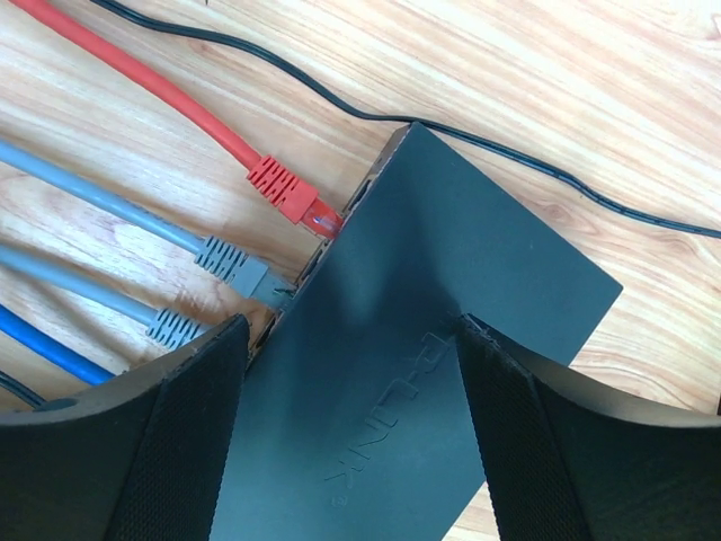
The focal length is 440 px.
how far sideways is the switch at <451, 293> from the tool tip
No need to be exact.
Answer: 3 centimetres to the right
